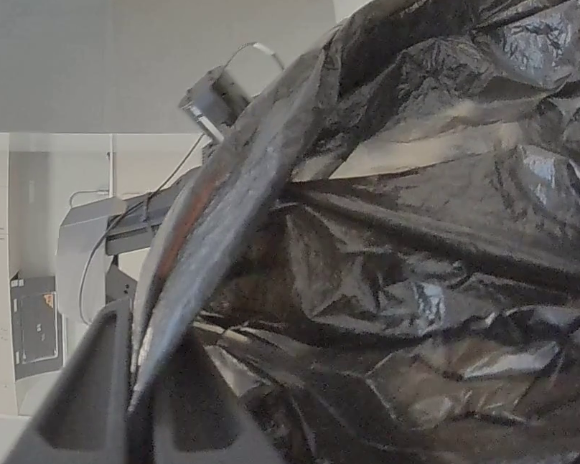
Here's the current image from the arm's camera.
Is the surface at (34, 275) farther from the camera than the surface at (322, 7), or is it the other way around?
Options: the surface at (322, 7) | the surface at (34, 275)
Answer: the surface at (34, 275)
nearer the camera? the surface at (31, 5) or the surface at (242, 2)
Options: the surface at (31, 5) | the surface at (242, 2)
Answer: the surface at (31, 5)
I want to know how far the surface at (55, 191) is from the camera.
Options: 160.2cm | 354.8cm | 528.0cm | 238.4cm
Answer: 238.4cm
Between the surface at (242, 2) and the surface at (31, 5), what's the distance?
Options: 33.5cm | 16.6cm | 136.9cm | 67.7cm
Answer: 67.7cm
